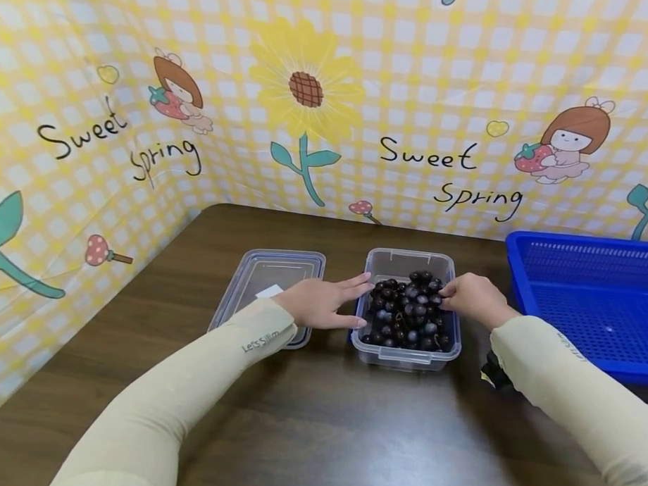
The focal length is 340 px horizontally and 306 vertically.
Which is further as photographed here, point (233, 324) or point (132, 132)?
point (132, 132)

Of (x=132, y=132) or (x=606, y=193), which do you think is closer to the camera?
(x=606, y=193)

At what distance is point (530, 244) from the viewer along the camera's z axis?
538 mm

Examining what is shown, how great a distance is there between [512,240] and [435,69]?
1.009 ft

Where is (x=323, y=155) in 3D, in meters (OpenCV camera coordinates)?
(0.000, -0.172, 0.615)

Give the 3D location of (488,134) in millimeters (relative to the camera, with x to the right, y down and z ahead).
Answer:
(246, -182, 484)

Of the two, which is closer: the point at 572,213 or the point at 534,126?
the point at 534,126

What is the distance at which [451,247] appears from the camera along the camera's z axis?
67.2 cm

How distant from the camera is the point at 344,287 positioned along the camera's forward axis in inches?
19.22

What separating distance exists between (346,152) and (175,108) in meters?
0.318

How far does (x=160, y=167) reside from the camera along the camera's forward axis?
714 mm

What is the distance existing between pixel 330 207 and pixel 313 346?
327mm

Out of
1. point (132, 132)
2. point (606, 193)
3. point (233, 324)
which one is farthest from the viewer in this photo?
point (132, 132)

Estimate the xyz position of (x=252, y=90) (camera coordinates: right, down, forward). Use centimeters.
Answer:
(-11.1, -26.6, 56.8)

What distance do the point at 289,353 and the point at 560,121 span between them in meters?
0.544

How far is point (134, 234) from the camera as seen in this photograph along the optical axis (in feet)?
2.150

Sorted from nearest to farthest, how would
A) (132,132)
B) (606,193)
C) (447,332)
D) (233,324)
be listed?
(233,324) < (447,332) < (606,193) < (132,132)

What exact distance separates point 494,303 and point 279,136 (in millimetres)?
465

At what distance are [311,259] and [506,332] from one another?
0.384 m

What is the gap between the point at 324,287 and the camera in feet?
1.574

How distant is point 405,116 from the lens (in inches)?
19.72

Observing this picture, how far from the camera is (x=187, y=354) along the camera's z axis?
14.43 inches

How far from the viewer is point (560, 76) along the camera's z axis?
0.405m
